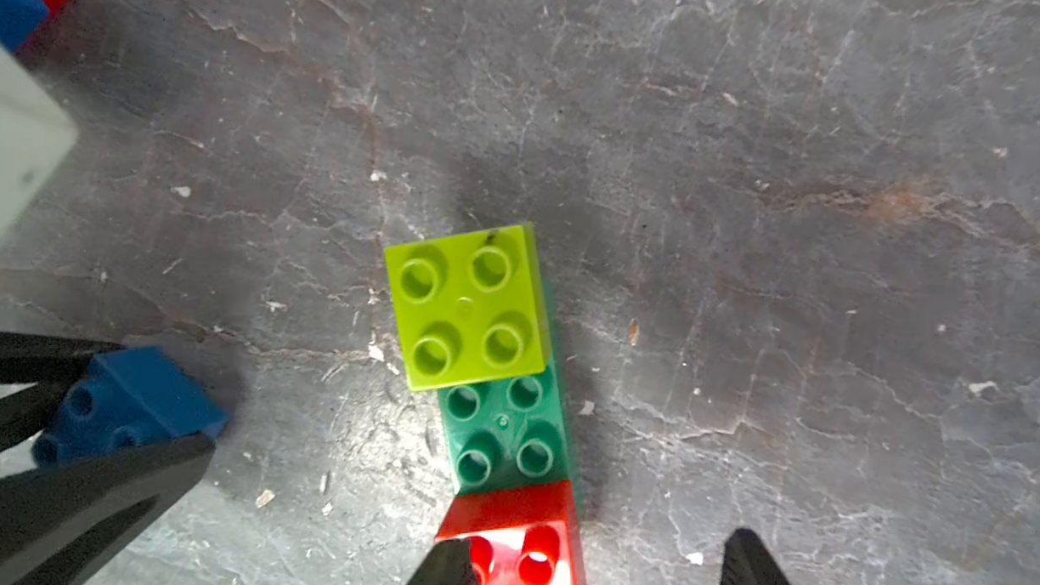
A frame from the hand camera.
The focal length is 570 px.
The lime-green brick at column 470, row 303 less wide than 20 millimeters? (Y/N) N
How far away from the viewer does the lime-green brick at column 470, row 303 sit? Around 130 millimeters.
How far into the scene is the red square plastic brick at column 521, row 533, counting from the camera? It's about 132 millimeters away.
